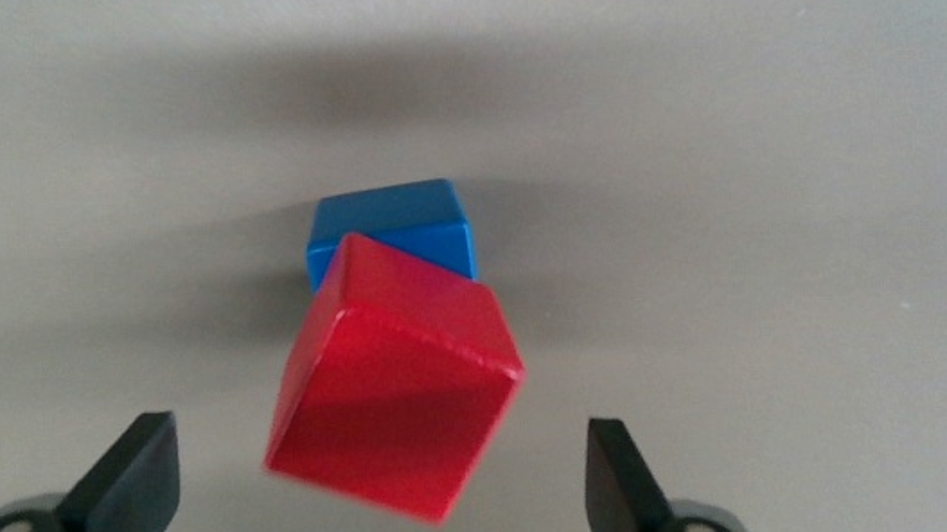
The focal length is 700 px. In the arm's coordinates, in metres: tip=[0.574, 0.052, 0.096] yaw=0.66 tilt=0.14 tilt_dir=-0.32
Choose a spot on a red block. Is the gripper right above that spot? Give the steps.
Red block: at (392, 378)
Going straight down, the gripper lands at: (387, 422)
Error right in the image ≈ 0.001 m
Error up in the image ≈ 0.012 m
Image right, in the arm's axes = (cos(yaw), sin(yaw)) = (cos(0.66), sin(0.66)) = (0.790, 0.613)
Image up, in the arm's axes = (-sin(yaw), cos(yaw)) = (-0.613, 0.790)
Move = error right × image right + error up × image up = 0.001 × (0.790, 0.613) + 0.012 × (-0.613, 0.790) = (-0.007, 0.010) m
Goal = tip + move = (0.574, 0.052) + (-0.007, 0.010) = (0.567, 0.062) m
Length of the move = √((-0.007)² + 0.010²) = 0.012 m
Lined up (within 0.02 m)? 0.012 < 0.02, so yes
